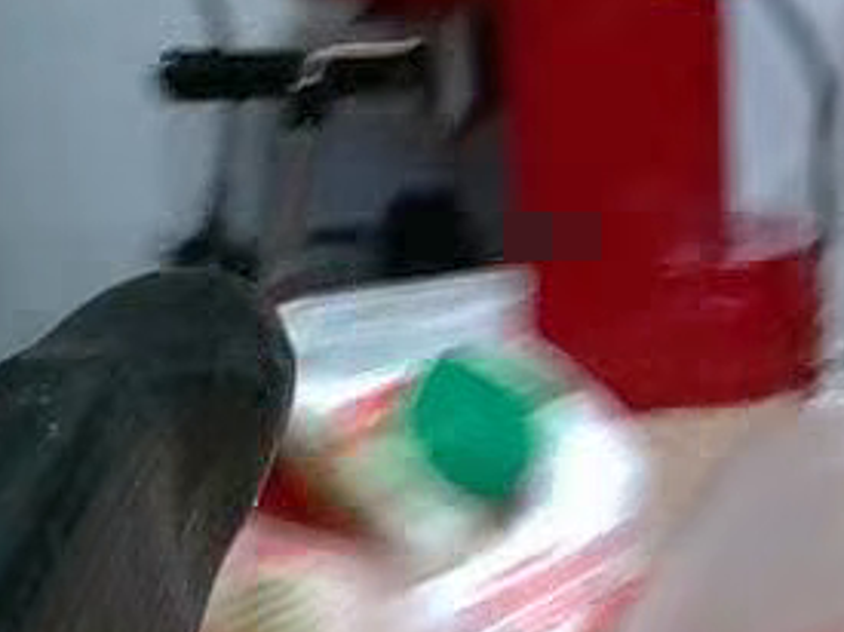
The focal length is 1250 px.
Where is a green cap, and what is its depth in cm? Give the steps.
Position in the image: (474, 409)
Opposite edges: (413, 396), (538, 446)
Apparent size = sqrt((538 - 413)^2 + (446 - 396)^2) = 135 px
Real size ≈ 2.5 cm
Depth = focal length * real size / apparent size = 1250 * 2.5 / 135 = 23.1 cm
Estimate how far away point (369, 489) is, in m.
0.201
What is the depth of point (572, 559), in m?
0.221
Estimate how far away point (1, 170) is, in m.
0.767
